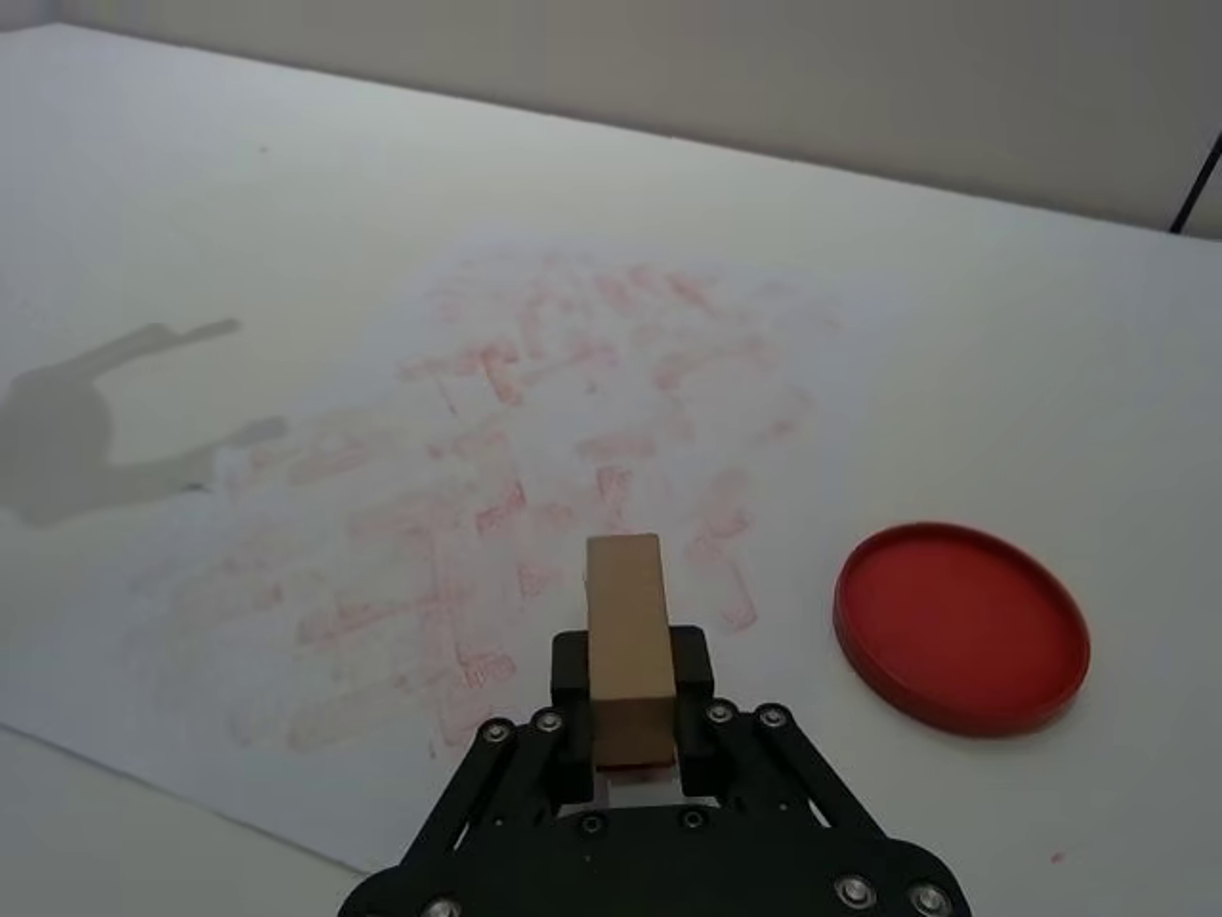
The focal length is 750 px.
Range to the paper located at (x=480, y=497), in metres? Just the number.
0.240
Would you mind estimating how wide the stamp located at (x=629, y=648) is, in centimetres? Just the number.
1.8
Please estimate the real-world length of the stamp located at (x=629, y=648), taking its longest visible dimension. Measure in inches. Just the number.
2.0
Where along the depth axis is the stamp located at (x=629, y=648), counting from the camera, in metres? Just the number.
0.157
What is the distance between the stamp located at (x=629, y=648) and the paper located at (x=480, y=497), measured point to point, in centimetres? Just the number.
9.9
